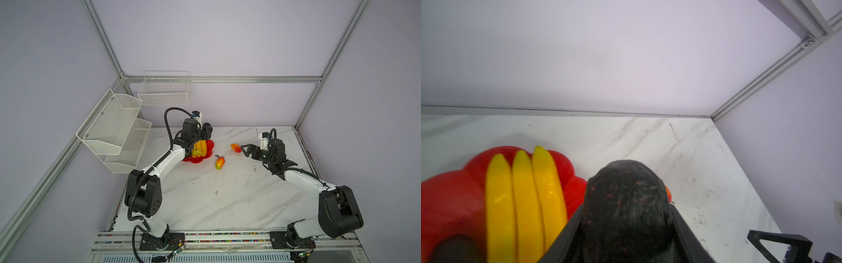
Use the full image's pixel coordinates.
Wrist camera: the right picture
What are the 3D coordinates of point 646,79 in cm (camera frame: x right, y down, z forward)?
(5.1, -13.3, 42.1)

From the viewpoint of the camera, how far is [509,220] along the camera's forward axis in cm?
21.7

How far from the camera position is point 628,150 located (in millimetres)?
415

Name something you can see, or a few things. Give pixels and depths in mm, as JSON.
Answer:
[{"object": "black avocado", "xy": [623, 182], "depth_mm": 71}]

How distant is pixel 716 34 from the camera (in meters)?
0.368

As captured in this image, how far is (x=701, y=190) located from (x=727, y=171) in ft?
0.606

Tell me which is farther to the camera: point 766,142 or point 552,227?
point 766,142

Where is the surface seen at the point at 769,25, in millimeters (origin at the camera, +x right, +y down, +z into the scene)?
(377, -261, 395)

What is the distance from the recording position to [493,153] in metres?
0.243

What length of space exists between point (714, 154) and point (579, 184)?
51.0cm

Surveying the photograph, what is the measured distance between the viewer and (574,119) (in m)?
0.395

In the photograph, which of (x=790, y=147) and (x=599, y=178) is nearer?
(x=599, y=178)

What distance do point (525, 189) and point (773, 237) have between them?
0.399 metres

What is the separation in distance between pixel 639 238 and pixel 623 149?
1.141ft

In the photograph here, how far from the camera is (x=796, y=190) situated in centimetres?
51.3

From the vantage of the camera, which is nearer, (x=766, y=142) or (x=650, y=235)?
(x=650, y=235)

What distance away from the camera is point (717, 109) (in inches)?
28.28

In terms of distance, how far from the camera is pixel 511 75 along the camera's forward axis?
0.989ft
